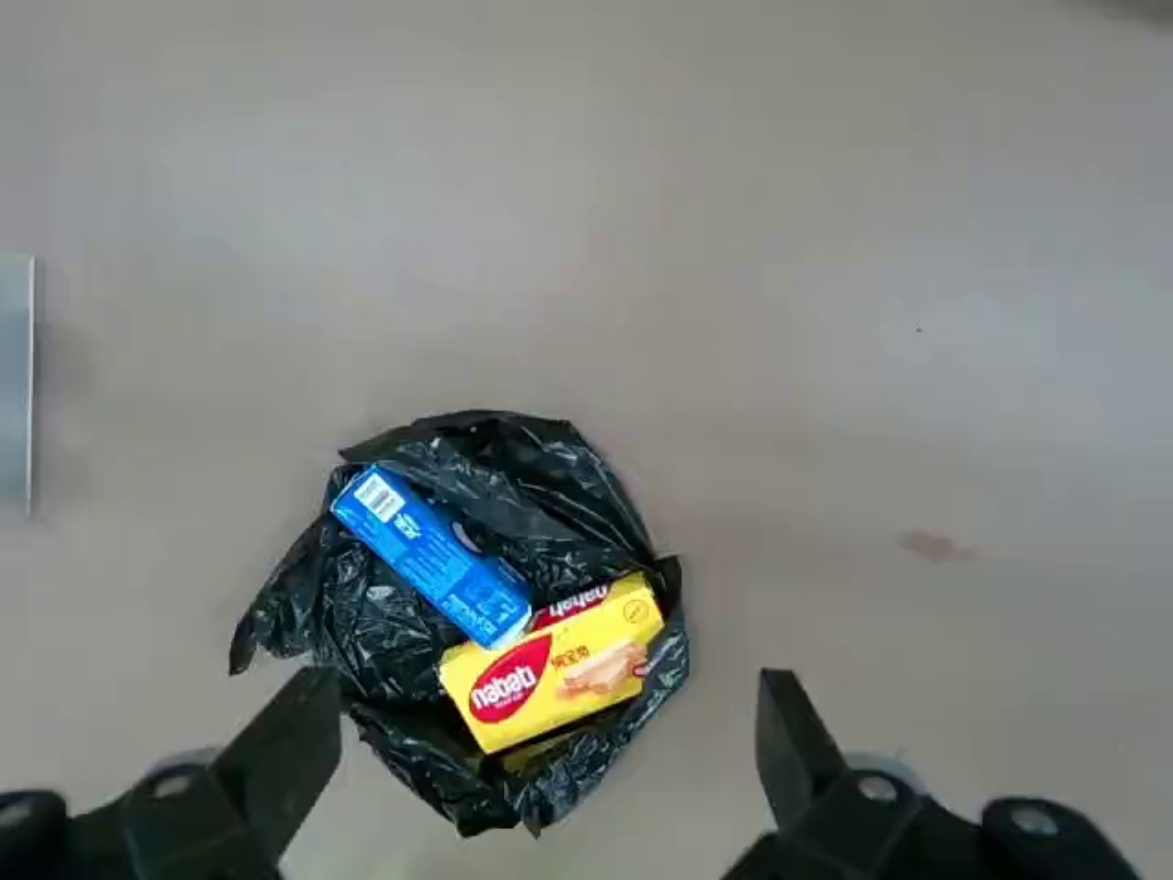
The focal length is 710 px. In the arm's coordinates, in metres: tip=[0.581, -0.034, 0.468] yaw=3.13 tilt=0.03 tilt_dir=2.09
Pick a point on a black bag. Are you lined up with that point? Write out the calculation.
Black bag: at (532, 457)
Spot straight below the gripper: (580, 426)
Error right in the image: about -0.040 m
Error up in the image: about -0.021 m
Image right, in the arm's axes = (cos(yaw), sin(yaw)) = (cos(3.13), sin(3.13)) = (-1.000, 0.012)
Image up, in the arm's axes = (-sin(yaw), cos(yaw)) = (-0.012, -1.000)
Move = error right * image right + error up * image up = -0.040 * (-1.000, 0.012) + (-0.021) * (-0.012, -1.000) = (0.040, 0.021) m
Goal = tip + move = (0.581, -0.034) + (0.040, 0.021) = (0.621, -0.013) m
Distance to move = sqrt(0.040^2 + 0.021^2) = 0.045 m
Lined up (within 0.02 m)? 0.045 >= 0.02, so no
